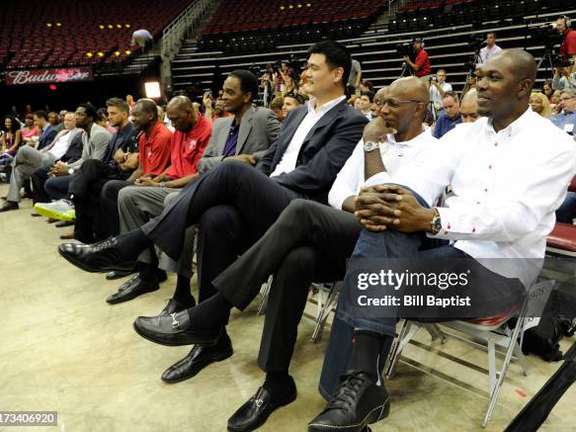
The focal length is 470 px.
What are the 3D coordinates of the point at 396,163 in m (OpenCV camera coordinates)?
(0.46, -0.22, 1.99)

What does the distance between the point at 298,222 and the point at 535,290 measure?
0.87 meters

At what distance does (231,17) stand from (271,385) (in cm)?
1624

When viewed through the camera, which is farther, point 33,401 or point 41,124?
point 41,124

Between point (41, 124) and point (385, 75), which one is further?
point (385, 75)

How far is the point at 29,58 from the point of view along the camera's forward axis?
43.9ft

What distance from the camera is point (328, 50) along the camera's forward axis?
2432 mm

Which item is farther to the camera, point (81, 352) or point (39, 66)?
point (39, 66)

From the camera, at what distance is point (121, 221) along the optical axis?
3006 mm

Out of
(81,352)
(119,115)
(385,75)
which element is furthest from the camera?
(385,75)

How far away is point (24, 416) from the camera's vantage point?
1.75 meters

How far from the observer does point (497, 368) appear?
1978mm

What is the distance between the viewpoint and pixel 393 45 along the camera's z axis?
36.4ft

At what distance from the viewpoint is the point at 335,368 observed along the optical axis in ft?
5.10

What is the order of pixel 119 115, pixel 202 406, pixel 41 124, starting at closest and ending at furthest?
pixel 202 406 → pixel 119 115 → pixel 41 124

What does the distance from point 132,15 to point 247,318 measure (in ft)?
54.9

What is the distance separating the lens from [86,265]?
2.15 meters

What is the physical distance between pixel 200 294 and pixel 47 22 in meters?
17.2

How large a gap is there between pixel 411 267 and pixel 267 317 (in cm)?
53

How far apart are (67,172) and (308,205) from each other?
381 centimetres

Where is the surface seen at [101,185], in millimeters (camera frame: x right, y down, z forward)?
(-1472, -242, 3728)

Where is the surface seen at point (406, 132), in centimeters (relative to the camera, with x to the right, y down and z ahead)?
(49, -35, 196)

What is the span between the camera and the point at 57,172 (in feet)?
15.2
